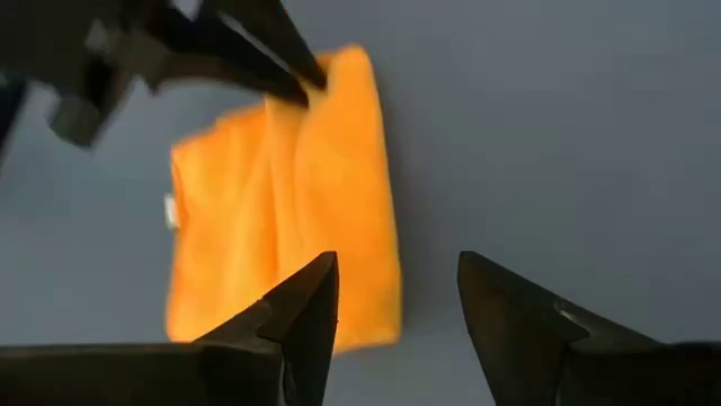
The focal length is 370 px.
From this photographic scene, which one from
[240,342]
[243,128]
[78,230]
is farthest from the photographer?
[78,230]

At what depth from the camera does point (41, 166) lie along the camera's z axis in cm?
32.2

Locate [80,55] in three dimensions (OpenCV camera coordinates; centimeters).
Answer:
(-11.9, -6.4, 15.2)

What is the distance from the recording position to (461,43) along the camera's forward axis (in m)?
0.181

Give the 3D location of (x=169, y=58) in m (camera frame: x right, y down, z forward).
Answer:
(-0.084, -0.065, 0.157)

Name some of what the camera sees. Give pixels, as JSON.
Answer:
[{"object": "small white tag", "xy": [169, 211]}]

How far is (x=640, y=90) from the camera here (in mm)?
144

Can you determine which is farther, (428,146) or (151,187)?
(151,187)

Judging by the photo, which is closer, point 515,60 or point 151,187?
point 515,60

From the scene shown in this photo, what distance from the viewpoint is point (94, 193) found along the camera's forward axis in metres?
0.283

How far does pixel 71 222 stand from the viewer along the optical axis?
288 millimetres

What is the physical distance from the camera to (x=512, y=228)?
154 mm

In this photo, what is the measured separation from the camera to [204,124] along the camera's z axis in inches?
9.73

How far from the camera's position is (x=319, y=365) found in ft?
0.274

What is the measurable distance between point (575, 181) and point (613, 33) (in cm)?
6.6

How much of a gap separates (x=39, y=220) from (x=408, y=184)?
0.325 metres

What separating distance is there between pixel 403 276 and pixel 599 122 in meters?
0.105

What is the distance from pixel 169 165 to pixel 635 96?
10.57 inches
